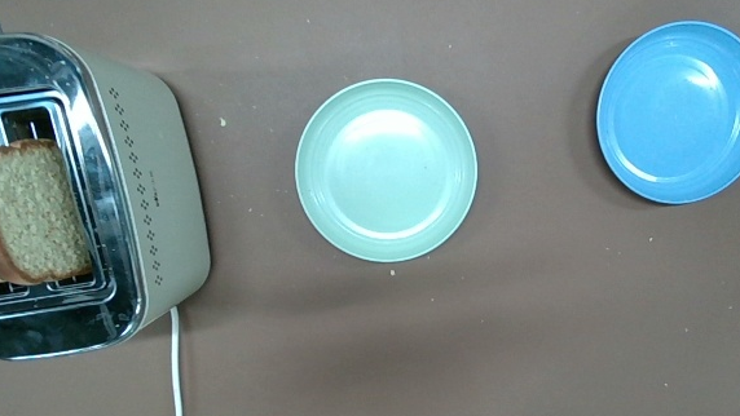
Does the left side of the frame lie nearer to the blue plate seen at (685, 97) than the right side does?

no

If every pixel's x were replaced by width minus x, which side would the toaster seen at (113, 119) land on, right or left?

right

